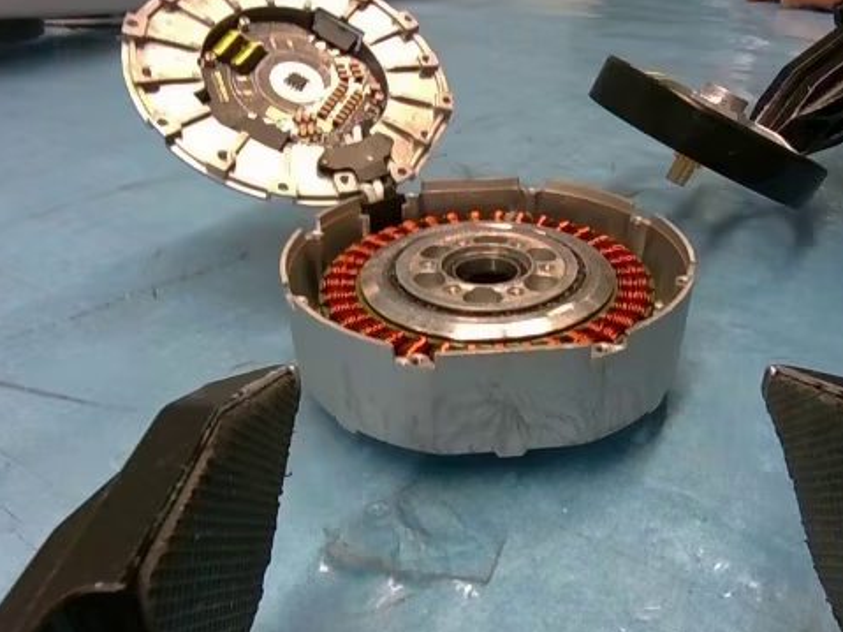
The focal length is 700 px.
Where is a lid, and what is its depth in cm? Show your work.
Position in the image: (277, 76)
Edges: (143, 6), (428, 154)
Size in pixels = sqrt((428 - 143)^2 + (154 - 6)^2) = 321 px
Real size ≈ 8.5 cm
Distance = focal length * real size / size in pixels = 700 * 8.5 / 321 = 18.5 cm
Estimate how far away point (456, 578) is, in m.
0.125
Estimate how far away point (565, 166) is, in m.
0.298
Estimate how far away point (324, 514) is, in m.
0.137
